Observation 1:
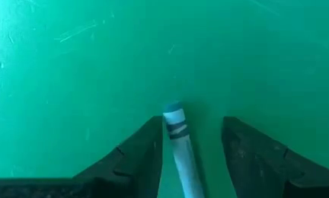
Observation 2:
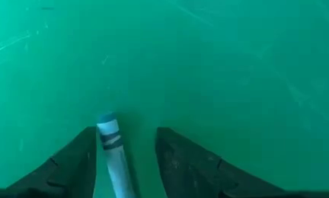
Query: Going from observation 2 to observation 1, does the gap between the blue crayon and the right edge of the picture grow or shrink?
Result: shrink
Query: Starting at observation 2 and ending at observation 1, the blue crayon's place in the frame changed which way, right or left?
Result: right
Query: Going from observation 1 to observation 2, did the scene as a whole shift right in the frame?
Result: no
